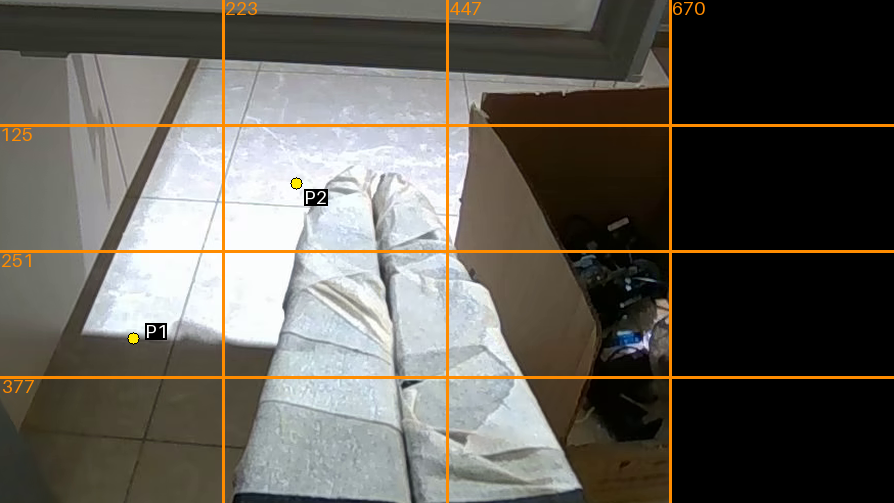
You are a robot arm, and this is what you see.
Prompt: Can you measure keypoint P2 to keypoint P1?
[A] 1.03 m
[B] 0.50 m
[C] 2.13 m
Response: [B]

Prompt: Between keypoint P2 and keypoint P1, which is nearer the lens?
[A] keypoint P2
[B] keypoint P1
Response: [B]

